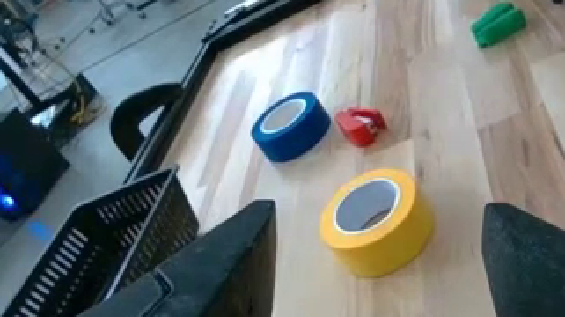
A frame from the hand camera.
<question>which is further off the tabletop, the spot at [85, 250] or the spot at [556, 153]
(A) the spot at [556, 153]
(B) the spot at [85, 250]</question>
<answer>B</answer>
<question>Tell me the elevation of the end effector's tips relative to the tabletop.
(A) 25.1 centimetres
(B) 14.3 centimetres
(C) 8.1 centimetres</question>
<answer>B</answer>
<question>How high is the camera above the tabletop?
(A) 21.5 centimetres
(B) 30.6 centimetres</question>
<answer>A</answer>
